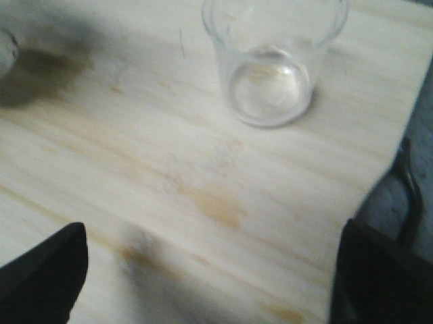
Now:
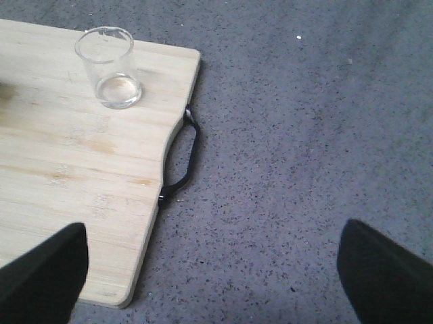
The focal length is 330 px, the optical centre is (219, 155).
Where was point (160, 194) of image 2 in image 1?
out of view
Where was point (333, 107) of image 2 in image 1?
out of view
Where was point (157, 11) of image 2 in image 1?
out of view
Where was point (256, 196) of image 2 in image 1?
out of view
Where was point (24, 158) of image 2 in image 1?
[81, 205]
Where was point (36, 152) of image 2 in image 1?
[104, 198]
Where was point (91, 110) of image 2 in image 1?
[210, 120]
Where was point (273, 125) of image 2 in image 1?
out of view
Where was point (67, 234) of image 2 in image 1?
on the gripper
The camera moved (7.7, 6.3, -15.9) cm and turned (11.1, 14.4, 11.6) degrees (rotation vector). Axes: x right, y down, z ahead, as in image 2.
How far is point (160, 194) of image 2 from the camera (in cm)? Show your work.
Same point in image 1: out of view, so can't triangulate
Depth ≈ 27.6 cm
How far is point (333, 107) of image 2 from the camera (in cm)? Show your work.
Same point in image 1: out of view, so can't triangulate
Depth ≈ 36.7 cm
